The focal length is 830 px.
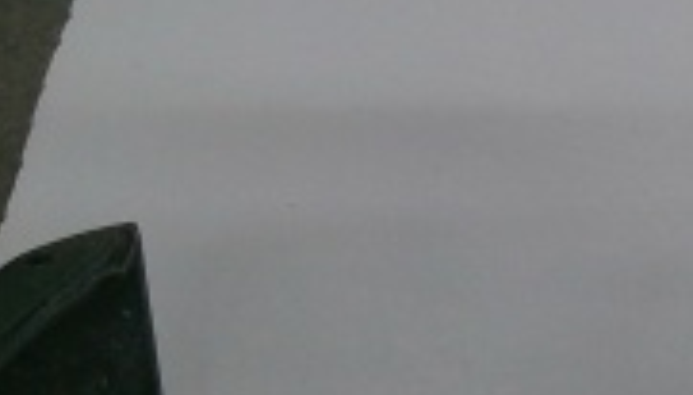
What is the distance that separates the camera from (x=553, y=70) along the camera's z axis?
6.52 inches

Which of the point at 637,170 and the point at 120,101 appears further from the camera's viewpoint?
the point at 120,101

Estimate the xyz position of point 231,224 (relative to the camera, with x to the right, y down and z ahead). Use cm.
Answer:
(-2.0, 0.5, 15.3)

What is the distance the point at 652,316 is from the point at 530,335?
0.02 m

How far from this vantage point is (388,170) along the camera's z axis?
156mm

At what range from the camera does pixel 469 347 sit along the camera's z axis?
13.4 centimetres

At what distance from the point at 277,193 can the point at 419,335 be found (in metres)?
0.04

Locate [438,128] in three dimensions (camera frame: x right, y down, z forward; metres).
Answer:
(0.018, -0.013, 0.160)

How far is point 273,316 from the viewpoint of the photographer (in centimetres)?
14.1

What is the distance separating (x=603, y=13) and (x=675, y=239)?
0.06 m

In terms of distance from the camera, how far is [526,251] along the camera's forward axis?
0.14 m

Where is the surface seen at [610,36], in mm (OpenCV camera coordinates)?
(55, -34, 170)

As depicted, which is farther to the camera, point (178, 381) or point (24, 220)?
point (24, 220)

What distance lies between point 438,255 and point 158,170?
55mm

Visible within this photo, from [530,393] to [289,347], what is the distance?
0.131ft

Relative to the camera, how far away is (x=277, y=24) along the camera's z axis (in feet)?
0.59

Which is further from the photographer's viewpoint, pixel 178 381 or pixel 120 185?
pixel 120 185

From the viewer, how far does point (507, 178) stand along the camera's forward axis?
152 mm

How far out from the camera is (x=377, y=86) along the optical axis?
0.17 m

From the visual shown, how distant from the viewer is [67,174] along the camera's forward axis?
16.3cm
